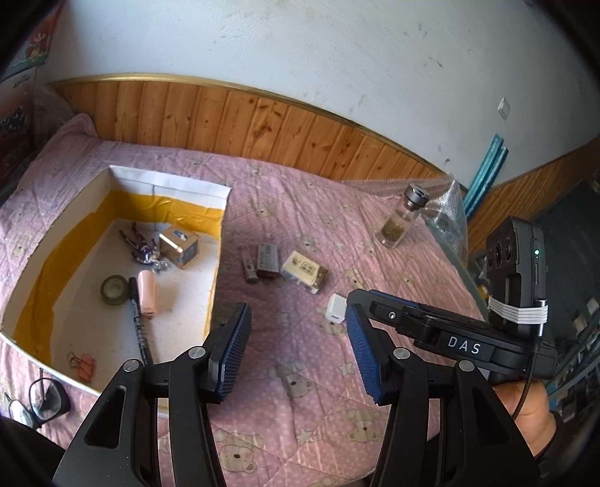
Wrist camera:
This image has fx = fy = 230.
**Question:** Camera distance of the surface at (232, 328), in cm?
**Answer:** 9.3

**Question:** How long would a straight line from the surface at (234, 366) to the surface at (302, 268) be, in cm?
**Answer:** 32.6

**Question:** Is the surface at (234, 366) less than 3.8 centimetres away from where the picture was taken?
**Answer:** no

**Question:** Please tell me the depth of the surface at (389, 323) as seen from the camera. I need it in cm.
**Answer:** 14.2

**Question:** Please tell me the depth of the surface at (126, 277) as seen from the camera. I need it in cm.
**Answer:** 28.4

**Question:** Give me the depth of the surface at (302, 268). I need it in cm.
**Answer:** 40.7

